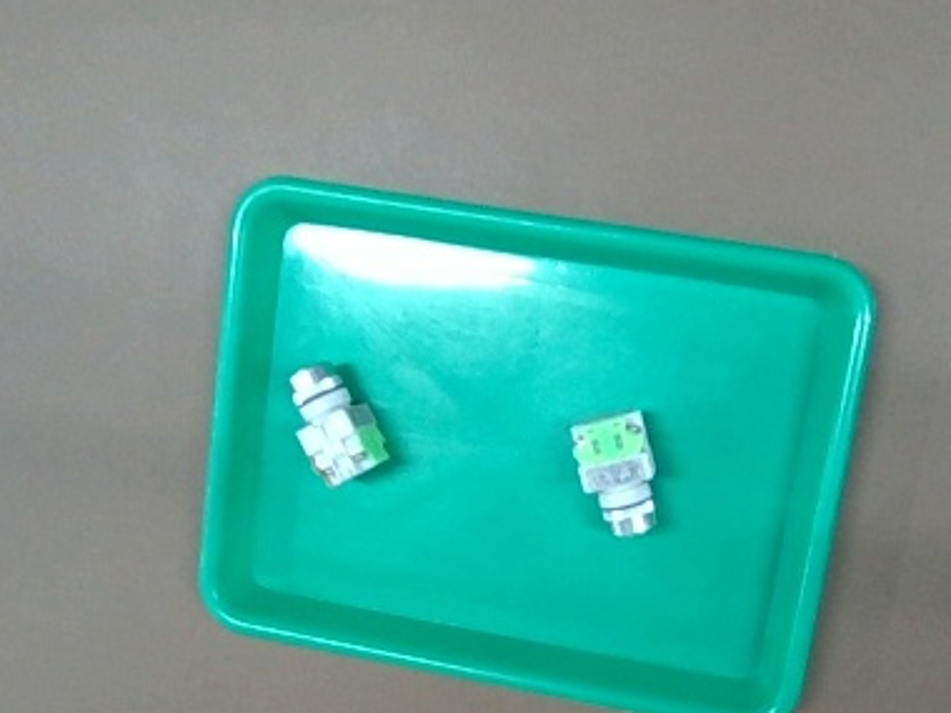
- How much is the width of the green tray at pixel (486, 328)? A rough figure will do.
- ~34 centimetres.
